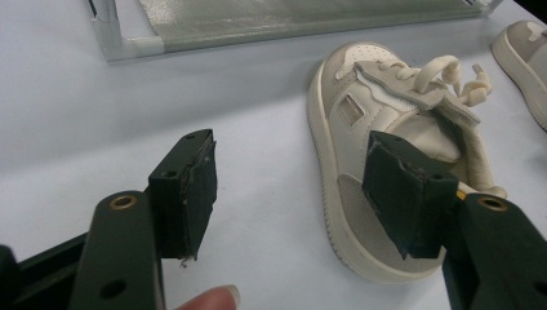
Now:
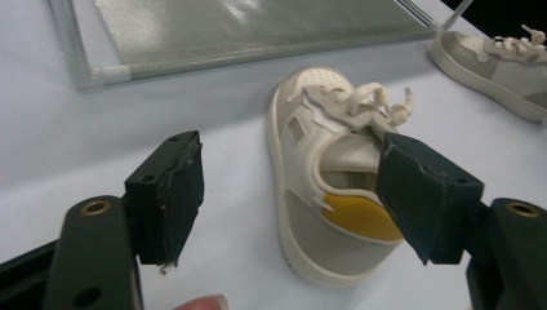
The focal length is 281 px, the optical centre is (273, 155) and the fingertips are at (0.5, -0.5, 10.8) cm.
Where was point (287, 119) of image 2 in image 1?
[336, 98]
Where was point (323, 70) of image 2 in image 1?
[371, 46]
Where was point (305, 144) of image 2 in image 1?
[365, 124]
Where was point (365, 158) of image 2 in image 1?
[430, 142]
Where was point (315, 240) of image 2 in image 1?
[378, 233]
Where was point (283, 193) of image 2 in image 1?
[334, 179]
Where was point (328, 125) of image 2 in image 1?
[393, 104]
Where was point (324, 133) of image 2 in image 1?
[389, 112]
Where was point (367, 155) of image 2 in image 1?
[431, 139]
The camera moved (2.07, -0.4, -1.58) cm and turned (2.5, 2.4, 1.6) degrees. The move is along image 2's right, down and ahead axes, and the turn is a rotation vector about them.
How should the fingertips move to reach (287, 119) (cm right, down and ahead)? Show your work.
Same point in image 1: (336, 98)
Lens distortion: small
Without the rotation = (336, 98) rotated by (-2.5, -2.4, -1.6) degrees = (322, 110)
Shift in x = 322 - 287 = 35 px
Pixels from centre = 322 - 273 = 49 px
Depth = (focal length · move right - pixels from centre · move ahead) / shift = (281 · 2.07 - 49 · (-1.58)) / 35 = (581.67 - (-77.42)) / 35 = 659.09 / 35 = 18.8 cm
Right of the camera = (x - centre x) · depth / focal length = (287 - 273) · 18.8 / 281 = 0.9 cm
Down from the camera = (y - centre y) · depth / focal length = (119 - 155) · 18.8 / 281 = -2.4 cm
Offset = (right, down, depth) - fingertips = (0.9, -2.4, 18.8) - (0.5, -0.5, 10.8) = (0.4, -1.9, 8.0) cm
Between the fingers? no
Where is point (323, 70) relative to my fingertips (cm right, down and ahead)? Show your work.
Same point in image 1: (371, 46)
Lens distortion: small
Without the rotation = (371, 46) rotated by (-2.5, -2.4, -1.6) degrees = (354, 59)
Shift in x = 354 - 323 = 31 px
Pixels from centre = 354 - 273 = 81 px
Depth = (focal length · move right - pixels from centre · move ahead) / shift = (281 · 2.07 - 81 · (-1.58)) / 31 = (581.67 - (-127.98)) / 31 = 709.65 / 31 = 22.9 cm
Right of the camera = (x - centre x) · depth / focal length = (323 - 273) · 22.9 / 281 = 4.1 cm
Down from the camera = (y - centre y) · depth / focal length = (70 - 155) · 22.9 / 281 = -6.9 cm
Offset = (right, down, depth) - fingertips = (4.1, -6.9, 22.9) - (0.5, -0.5, 10.8) = (3.6, -6.4, 12.1) cm
Between the fingers? no
